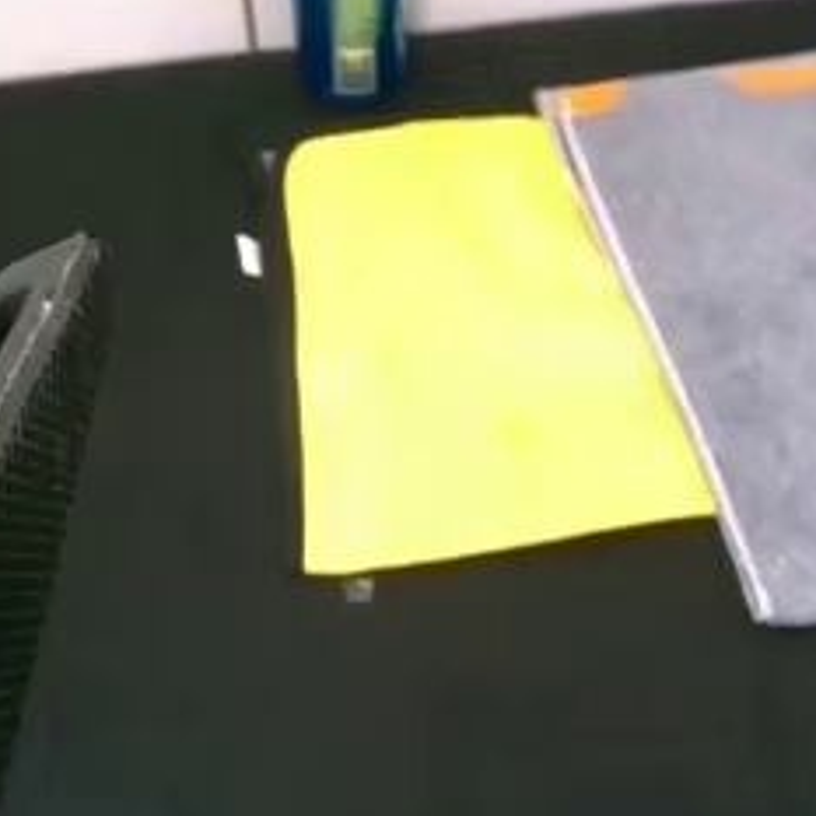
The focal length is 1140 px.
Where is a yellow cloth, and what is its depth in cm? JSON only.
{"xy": [495, 425], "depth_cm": 55.6}
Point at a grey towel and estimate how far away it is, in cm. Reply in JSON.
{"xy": [803, 211], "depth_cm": 63.4}
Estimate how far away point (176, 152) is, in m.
0.673
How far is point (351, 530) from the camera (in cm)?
52.2
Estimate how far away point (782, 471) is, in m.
0.539
